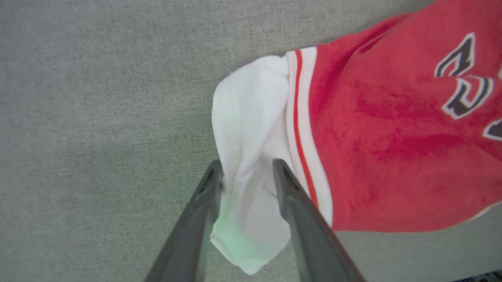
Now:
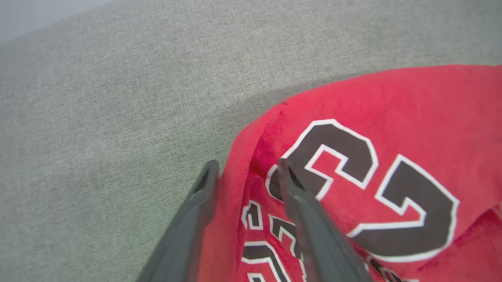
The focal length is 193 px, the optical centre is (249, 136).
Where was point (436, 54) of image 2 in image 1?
out of view
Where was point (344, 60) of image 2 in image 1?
out of view
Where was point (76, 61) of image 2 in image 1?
out of view
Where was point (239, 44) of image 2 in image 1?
out of view
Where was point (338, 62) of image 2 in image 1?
out of view
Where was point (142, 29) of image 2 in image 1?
out of view
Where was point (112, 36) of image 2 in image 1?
out of view
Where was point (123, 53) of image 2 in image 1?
out of view
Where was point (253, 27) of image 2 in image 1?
out of view
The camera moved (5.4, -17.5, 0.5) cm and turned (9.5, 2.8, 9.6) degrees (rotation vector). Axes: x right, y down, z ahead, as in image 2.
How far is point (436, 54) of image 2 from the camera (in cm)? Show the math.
In image 1: out of view, so can't triangulate
Depth ≈ 18.3 cm
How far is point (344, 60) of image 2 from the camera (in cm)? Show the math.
In image 1: out of view, so can't triangulate
Depth ≈ 18.0 cm
